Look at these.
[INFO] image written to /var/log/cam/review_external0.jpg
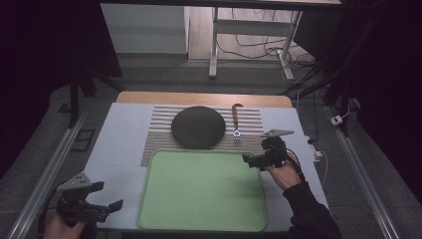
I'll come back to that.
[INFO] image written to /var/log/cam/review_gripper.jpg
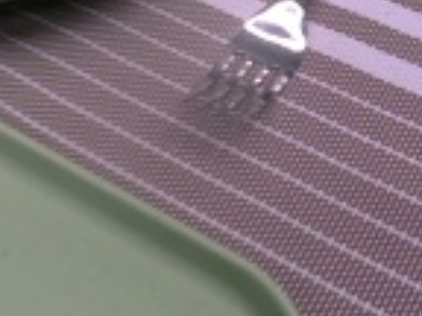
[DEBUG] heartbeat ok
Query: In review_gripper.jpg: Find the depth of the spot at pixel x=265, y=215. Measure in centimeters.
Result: 19.4 centimetres.
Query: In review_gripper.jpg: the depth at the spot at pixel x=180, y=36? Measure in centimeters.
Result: 22.9 centimetres.
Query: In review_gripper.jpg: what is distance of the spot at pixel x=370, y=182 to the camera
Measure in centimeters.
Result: 20.2 centimetres.
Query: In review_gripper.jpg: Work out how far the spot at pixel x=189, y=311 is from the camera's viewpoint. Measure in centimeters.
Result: 17.2 centimetres.
